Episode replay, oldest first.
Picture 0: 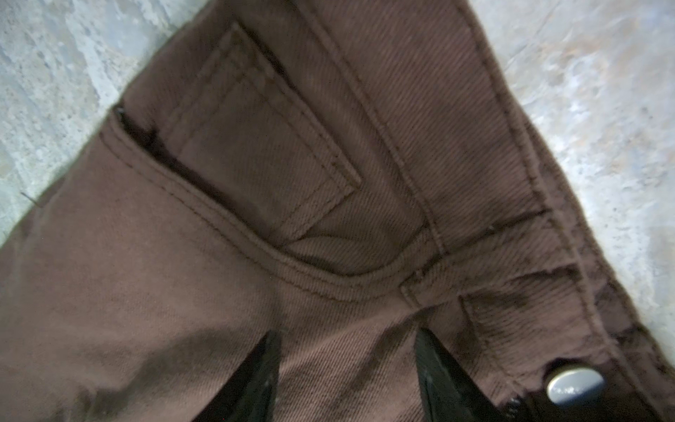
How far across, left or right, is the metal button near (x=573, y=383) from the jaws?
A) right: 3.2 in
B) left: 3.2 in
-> A) right: 3.2 in
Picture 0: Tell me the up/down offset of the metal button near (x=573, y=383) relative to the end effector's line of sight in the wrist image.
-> down: 0.1 in
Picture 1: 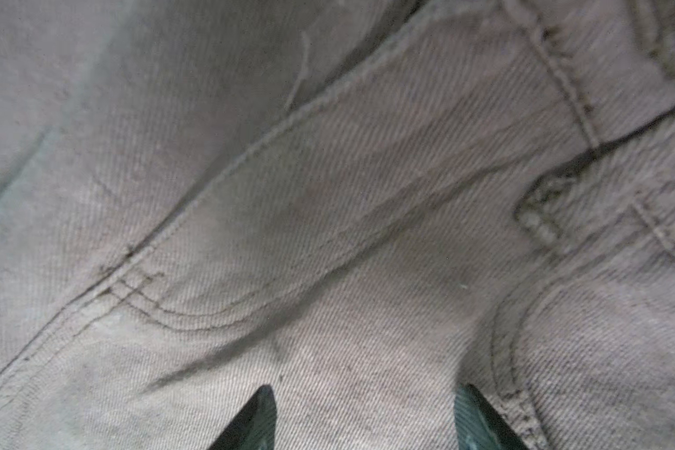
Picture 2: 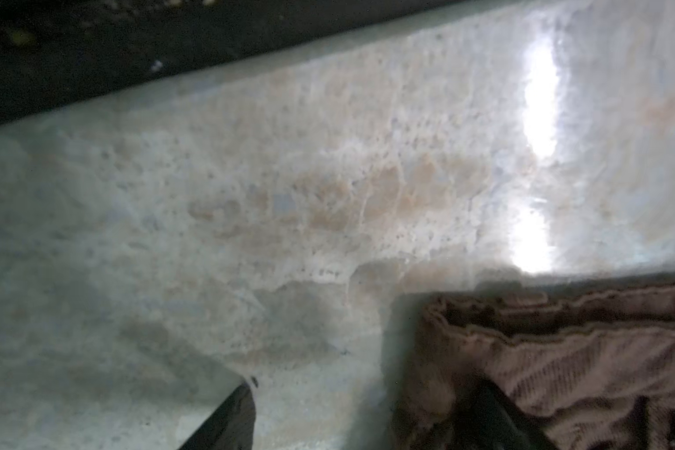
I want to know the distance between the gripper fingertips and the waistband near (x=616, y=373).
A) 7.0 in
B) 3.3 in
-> B) 3.3 in
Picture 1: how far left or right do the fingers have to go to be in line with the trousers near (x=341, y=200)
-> left: 0.2 in
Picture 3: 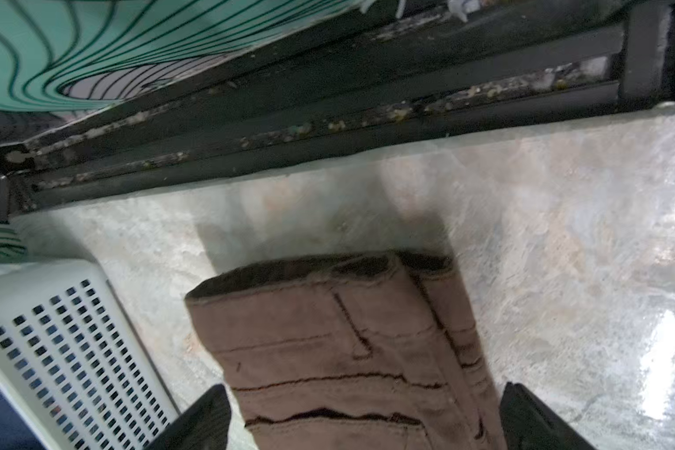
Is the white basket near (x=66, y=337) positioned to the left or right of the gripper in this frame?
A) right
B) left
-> B) left
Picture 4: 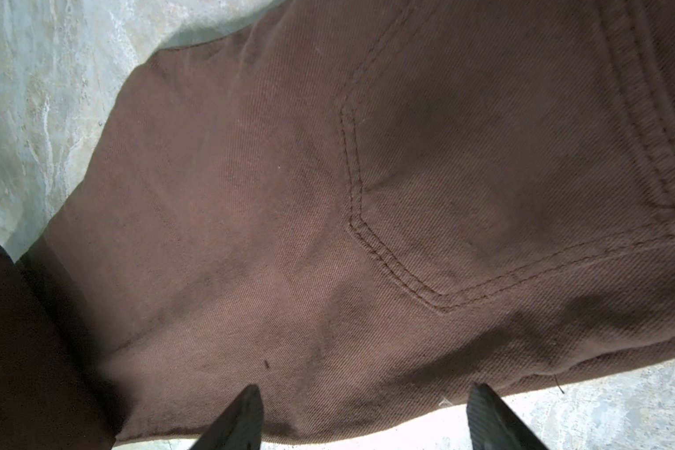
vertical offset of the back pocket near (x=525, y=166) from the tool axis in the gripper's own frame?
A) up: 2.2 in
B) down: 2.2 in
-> A) up: 2.2 in
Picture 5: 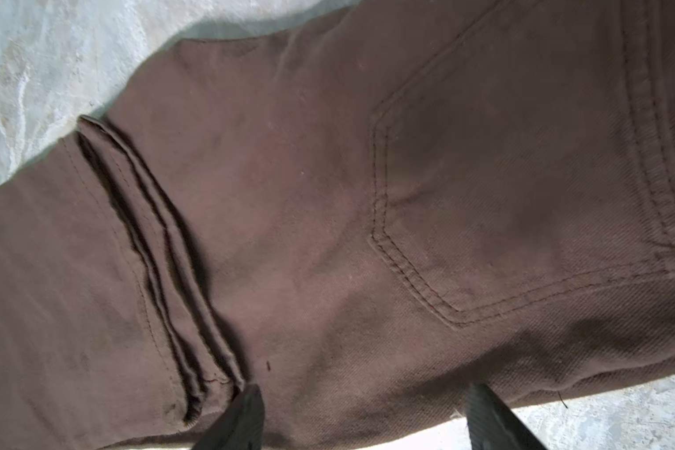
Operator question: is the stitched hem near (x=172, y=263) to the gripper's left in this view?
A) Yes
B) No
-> A) Yes
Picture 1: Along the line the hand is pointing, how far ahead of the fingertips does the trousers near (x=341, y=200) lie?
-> 0.9 in
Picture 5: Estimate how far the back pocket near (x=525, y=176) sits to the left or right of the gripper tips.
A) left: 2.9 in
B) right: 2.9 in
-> B) right: 2.9 in
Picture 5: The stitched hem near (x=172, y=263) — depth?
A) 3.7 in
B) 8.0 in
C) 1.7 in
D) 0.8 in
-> B) 8.0 in
